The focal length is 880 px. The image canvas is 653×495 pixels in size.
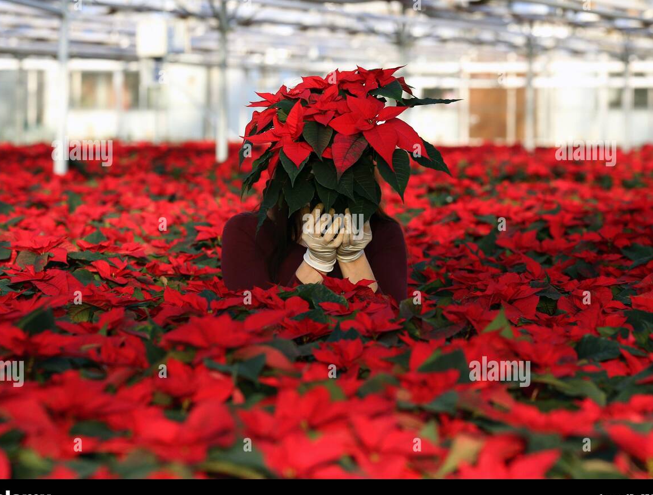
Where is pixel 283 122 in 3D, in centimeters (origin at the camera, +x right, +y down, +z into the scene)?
(-11, -31, 217)

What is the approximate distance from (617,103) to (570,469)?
27234mm

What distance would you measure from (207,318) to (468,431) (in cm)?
48

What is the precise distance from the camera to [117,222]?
13.0 ft

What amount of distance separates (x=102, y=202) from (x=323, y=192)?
11.3 feet

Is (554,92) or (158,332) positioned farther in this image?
(554,92)

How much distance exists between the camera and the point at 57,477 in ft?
3.41

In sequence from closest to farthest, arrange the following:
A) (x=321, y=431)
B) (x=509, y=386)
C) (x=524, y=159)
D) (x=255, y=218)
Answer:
1. (x=321, y=431)
2. (x=509, y=386)
3. (x=255, y=218)
4. (x=524, y=159)

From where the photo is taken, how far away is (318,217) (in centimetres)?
226

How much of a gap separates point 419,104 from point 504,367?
866 mm

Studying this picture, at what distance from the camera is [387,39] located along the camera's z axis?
67.9 ft

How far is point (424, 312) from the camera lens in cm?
184

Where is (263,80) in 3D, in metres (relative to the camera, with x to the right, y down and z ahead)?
(-1.92, -5.09, 26.90)

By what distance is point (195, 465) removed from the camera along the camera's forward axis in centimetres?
106

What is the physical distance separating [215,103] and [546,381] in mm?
25808

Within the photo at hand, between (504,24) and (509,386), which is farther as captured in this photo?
(504,24)

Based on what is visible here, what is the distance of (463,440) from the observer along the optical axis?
111 centimetres

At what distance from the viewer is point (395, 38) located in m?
16.5

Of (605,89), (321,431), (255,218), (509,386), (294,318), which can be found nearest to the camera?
(321,431)

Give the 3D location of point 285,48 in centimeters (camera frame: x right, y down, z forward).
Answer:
(-108, -527, 2338)

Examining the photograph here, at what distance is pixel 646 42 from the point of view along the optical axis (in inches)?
939

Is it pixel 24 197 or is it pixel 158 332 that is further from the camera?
pixel 24 197
